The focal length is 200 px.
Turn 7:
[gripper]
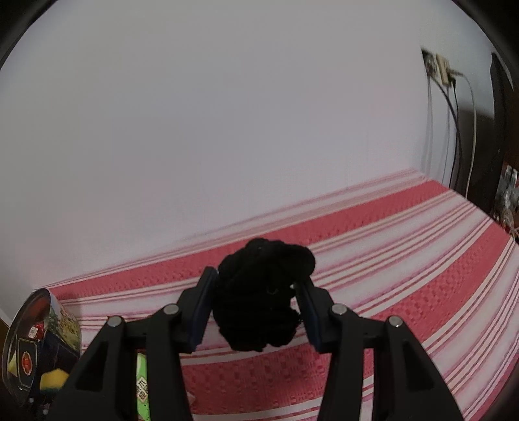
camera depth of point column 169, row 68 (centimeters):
16.3
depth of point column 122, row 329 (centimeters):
5.5
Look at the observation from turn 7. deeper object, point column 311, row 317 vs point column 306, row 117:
point column 306, row 117
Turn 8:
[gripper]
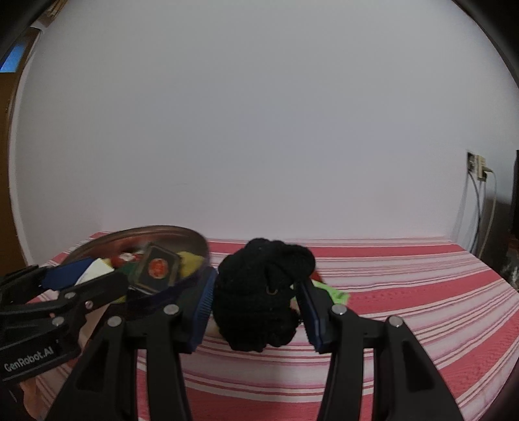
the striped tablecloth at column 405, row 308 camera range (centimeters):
17.6
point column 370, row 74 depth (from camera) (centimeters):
27.9
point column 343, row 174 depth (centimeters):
38.7
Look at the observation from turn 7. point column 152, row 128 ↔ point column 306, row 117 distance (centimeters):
20.4
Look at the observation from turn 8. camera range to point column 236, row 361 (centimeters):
13.8
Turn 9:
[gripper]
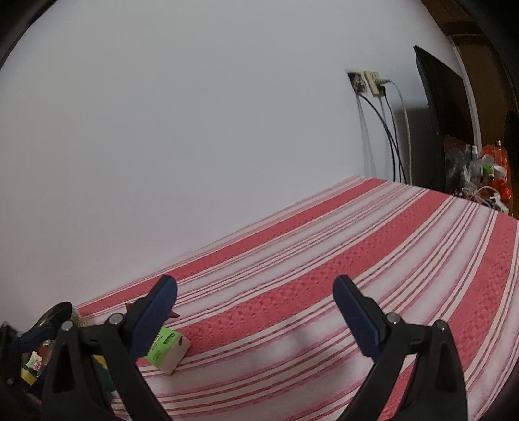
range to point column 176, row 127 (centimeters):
39.2
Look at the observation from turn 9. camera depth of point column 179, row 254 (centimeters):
47.4
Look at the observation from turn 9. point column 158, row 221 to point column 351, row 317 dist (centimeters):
45.3
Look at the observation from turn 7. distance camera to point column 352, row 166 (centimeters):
29.4
